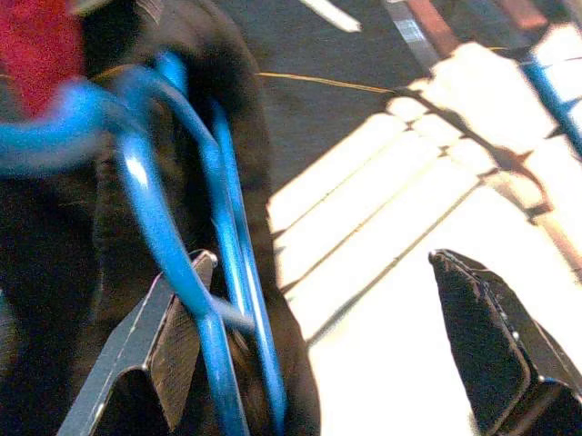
Depth-wise, the surface at (x=535, y=353) or the surface at (x=417, y=135): which comes first? Answer in a sentence.
Measured from the camera, the closer of the surface at (x=535, y=353) and the surface at (x=417, y=135) is the surface at (x=535, y=353).
Checking: how far is the surface at (x=564, y=211) from my camera right now? (Unit: cm) Answer in a sentence.
The camera is separated from the surface at (x=564, y=211) by 91.8 centimeters.
State how much farther from the camera the surface at (x=543, y=190) is than the surface at (x=94, y=395). (Unit: cm) Answer in a sentence.
Along the optical axis, the surface at (x=543, y=190) is offset behind the surface at (x=94, y=395) by 87.7 centimeters.
Tell me: the surface at (x=476, y=376) or the surface at (x=375, y=141), which is nearer the camera? Answer in a sentence.
Between the surface at (x=476, y=376) and the surface at (x=375, y=141), the lens is nearest to the surface at (x=476, y=376).
Q: distance between the surface at (x=564, y=211) and the surface at (x=417, y=135)? (Unit: cm) Answer in a sentence.
The 3D distance between the surface at (x=564, y=211) and the surface at (x=417, y=135) comes to 40.5 centimeters.
Next, the distance between the surface at (x=94, y=395) and the surface at (x=543, y=190). (Unit: cm) Answer in a sentence.
Measured point to point, the surface at (x=94, y=395) and the surface at (x=543, y=190) are 110.5 centimeters apart.
